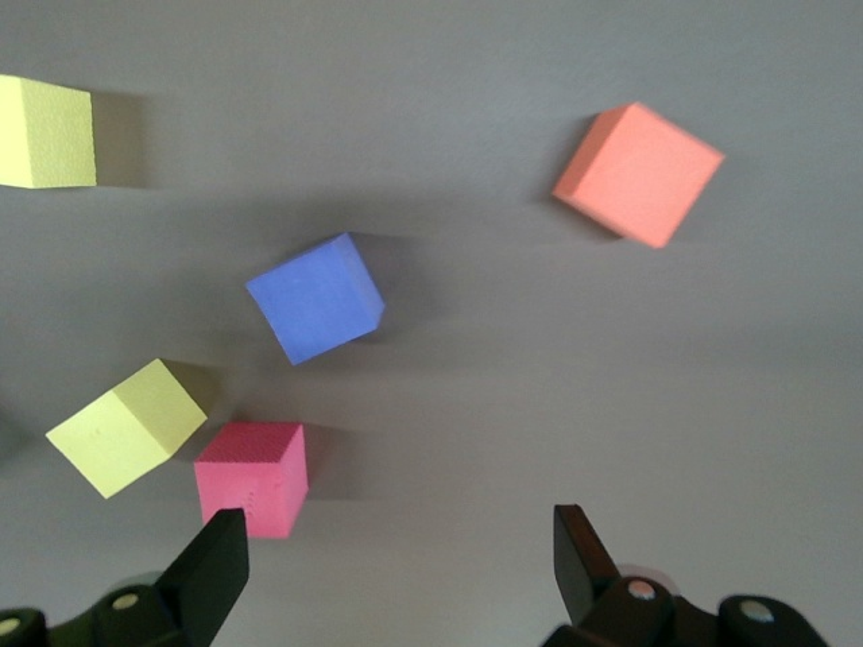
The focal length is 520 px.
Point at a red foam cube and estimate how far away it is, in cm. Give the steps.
Location: (250, 471)
Opposite edges: (251, 422), (251, 535)
Span in the image = 535 - 422 = 113 px
Actual span: about 8.2 cm
Depth = focal length * actual span / span in the image = 520 * 8.2 / 113 = 37.7 cm
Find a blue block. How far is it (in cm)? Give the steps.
Location: (318, 299)
Opposite edges: (296, 257), (340, 344)
Span in the image = sqrt((340 - 296)^2 + (344 - 257)^2) = 97 px
Actual span: about 6.0 cm
Depth = focal length * actual span / span in the image = 520 * 6.0 / 97 = 32.2 cm
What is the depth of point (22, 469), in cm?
42.6
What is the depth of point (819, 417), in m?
0.40
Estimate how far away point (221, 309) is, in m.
0.38
